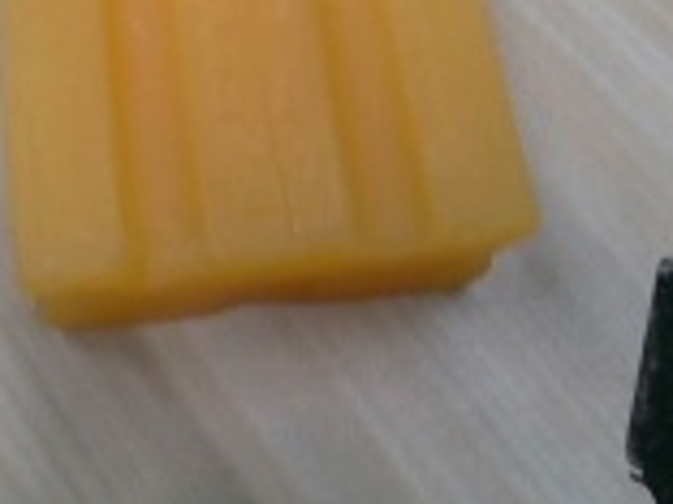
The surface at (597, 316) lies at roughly 15.9 cm from the camera.
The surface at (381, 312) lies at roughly 15.4 cm from the camera.
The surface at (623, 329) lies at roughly 15.9 cm from the camera.
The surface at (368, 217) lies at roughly 12.8 cm from the camera.
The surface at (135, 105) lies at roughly 12.6 cm from the camera.
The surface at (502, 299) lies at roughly 15.8 cm from the camera.
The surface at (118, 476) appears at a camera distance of 14.1 cm.
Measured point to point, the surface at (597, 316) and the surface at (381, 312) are 3.5 cm apart.
